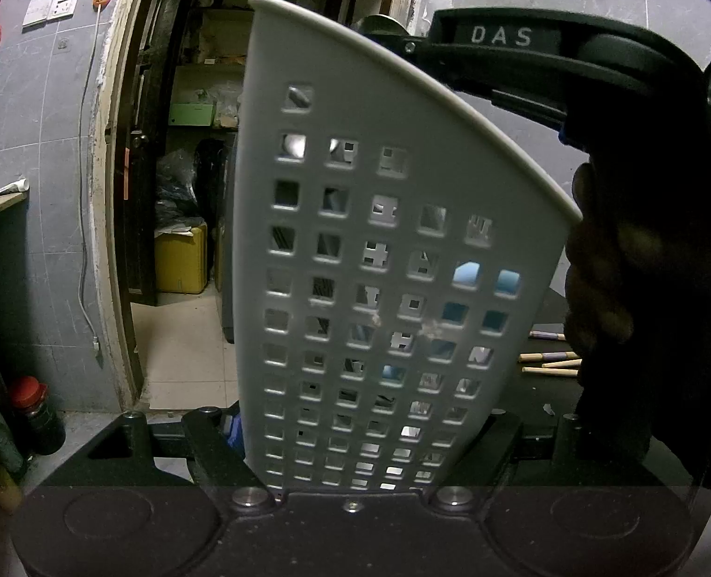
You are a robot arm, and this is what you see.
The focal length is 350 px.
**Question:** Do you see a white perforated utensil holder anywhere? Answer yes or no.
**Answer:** Yes

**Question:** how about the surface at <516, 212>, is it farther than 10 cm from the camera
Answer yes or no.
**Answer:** No

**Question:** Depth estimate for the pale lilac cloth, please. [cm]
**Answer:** Not in this picture

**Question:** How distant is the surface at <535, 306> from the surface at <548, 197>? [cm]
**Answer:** Around 2.5 cm

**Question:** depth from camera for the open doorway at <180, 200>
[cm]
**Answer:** Around 157.6 cm

